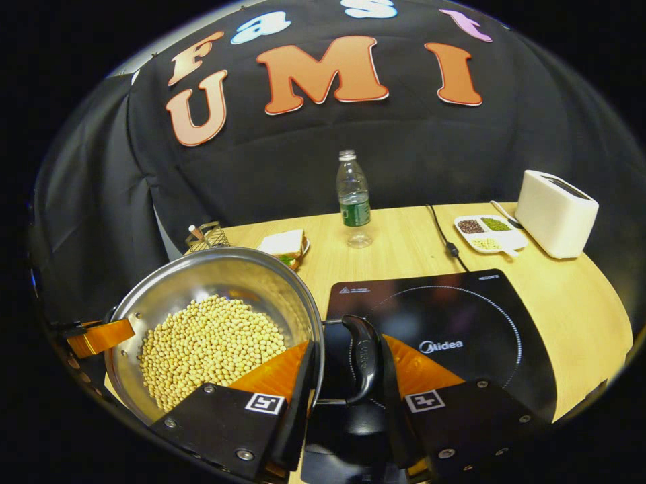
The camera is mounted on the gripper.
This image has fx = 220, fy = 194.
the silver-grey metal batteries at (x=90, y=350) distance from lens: No silver-grey metal batteries in this image
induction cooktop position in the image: (x=461, y=322)
